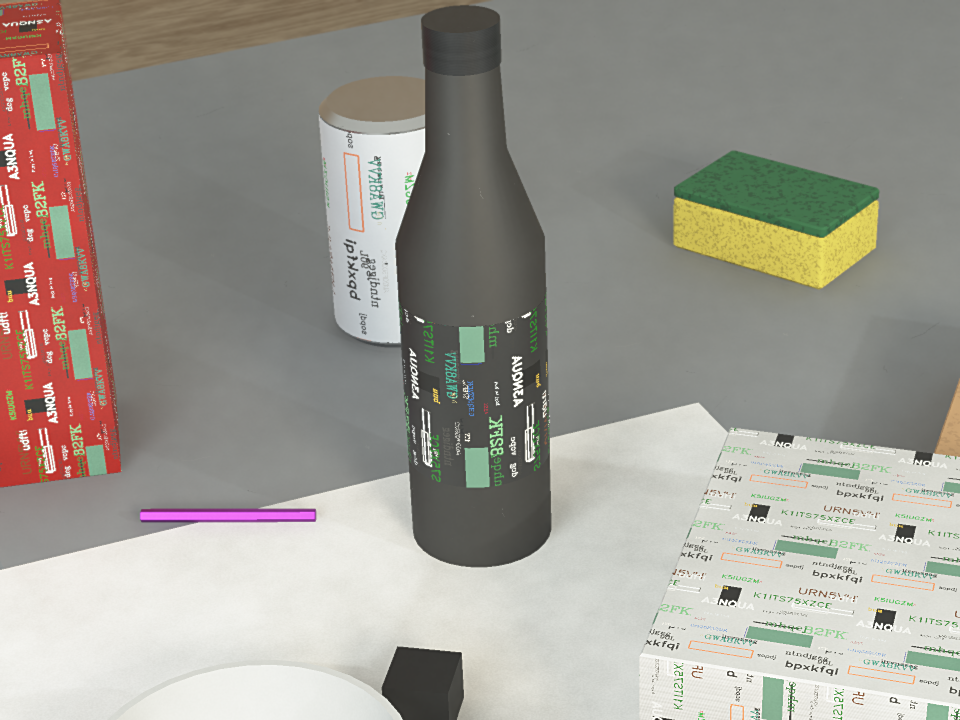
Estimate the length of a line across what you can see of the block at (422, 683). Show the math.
Physical size ≈ 3.0 cm
Edge pixels: (383, 683), (462, 683)
Size in pixels = 462 − 383 = 79 px
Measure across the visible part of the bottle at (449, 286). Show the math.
Physical size ≈ 5.8 cm
Edge pixels: (398, 288), (545, 283)
Size in pixels = √((545 − 398)² + (288 − 283)²) = 147 px
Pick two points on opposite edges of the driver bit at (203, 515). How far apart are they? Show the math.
Physical size ≈ 7.7 cm
Edge pixels: (140, 515), (316, 515)
Size in pixels = 316 − 140 = 176 px
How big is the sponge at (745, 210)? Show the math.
Physical size ≈ 11.1 cm
Edge pixels: (674, 192), (875, 245)
Size in pixels = √((875 − 674)² + (245 − 192)²) = 208 px
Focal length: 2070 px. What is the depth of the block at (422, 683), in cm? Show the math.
Distance = focal length × physical size / size in pixels = 2070 × 3.0 / 79 = 78.6 cm
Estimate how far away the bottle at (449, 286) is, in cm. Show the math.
Distance = focal length × physical size / size in pixels = 2070 × 5.8 / 147 = 81.7 cm
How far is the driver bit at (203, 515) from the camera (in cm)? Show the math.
Distance = focal length × physical size / size in pixels = 2070 × 7.7 / 176 = 90.6 cm
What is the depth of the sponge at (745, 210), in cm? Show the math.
Distance = focal length × physical size / size in pixels = 2070 × 11.1 / 208 = 110.5 cm
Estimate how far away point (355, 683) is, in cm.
74.6
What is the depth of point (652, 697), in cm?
72.4
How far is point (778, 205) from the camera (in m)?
1.082
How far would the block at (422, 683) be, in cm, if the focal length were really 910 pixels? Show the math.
Distance = focal length × physical size / size in pixels = 910 × 3.0 / 79 = 34.6 cm
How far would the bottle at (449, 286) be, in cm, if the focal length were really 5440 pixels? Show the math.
Distance = focal length × physical size / size in pixels = 5440 × 5.8 / 147 = 214.6 cm
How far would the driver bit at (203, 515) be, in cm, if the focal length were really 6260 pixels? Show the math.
Distance = focal length × physical size / size in pixels = 6260 × 7.7 / 176 = 273.9 cm
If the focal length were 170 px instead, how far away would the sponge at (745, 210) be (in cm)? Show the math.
Distance = focal length × physical size / size in pixels = 170 × 11.1 / 208 = 9.1 cm
